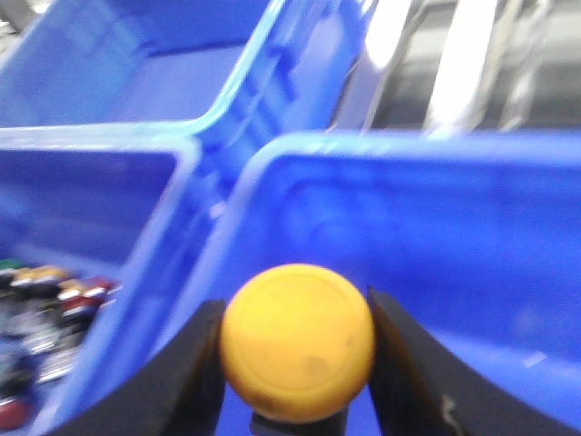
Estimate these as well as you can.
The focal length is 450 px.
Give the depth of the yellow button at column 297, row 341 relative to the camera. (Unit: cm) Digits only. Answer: 10.5
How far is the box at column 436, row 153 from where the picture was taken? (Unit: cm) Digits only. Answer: 23.6
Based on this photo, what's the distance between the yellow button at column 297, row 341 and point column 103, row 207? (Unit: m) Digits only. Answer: 0.431
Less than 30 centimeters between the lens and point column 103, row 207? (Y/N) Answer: N
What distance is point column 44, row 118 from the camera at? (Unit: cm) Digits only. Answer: 63.2
